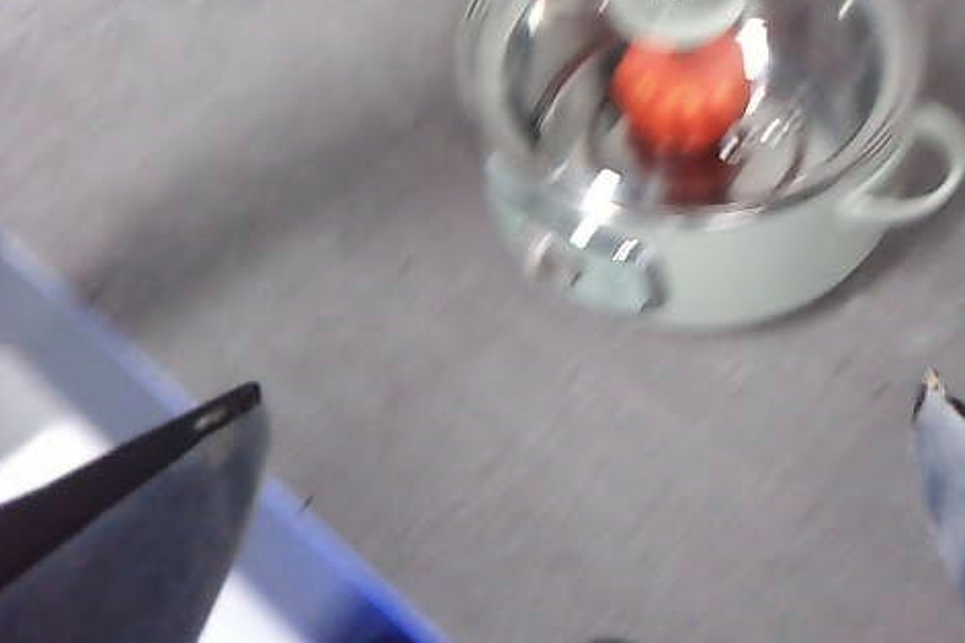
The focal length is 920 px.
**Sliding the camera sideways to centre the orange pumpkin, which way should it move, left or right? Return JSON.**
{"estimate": "right"}

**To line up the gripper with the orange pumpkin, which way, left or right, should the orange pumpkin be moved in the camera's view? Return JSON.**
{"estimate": "left"}

